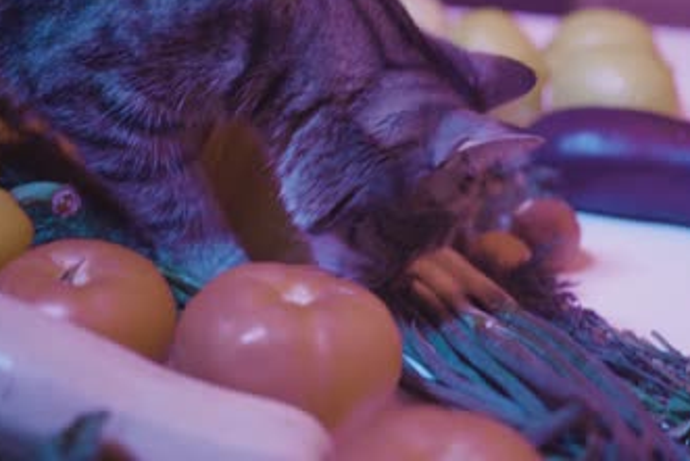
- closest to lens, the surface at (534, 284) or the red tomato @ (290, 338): The red tomato @ (290, 338).
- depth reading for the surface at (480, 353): 0.63 meters.
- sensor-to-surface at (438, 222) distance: 0.69 meters.
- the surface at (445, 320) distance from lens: 0.66 meters.
